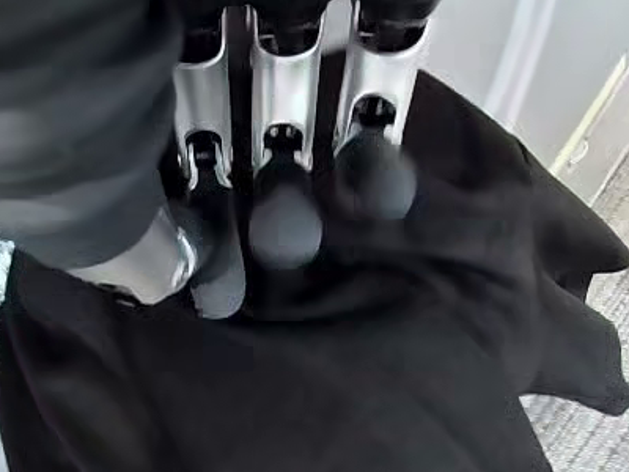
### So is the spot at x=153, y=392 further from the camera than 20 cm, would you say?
No.

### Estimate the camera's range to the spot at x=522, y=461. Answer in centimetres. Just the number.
14.1

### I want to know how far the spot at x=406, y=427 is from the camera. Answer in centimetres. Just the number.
12.6

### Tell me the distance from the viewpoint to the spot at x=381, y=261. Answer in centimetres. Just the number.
14.0

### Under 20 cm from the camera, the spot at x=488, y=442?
Yes.

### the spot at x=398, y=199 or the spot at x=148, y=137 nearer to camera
spot at x=148, y=137

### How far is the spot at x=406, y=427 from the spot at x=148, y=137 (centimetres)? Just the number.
9.8

